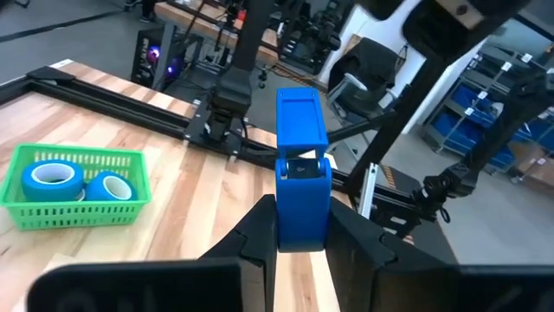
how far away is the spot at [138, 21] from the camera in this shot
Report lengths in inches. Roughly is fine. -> I'd estimate 158 inches.
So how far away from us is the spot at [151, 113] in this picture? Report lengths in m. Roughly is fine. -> It's 0.63 metres away.
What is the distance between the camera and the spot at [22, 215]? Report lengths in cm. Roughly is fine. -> Somewhere near 31 centimetres.
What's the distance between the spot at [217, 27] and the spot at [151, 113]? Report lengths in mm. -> I'd say 1273 millimetres.
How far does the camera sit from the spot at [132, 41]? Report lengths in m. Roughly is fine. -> Roughly 3.32 metres.
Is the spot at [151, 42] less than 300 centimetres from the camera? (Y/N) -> Y
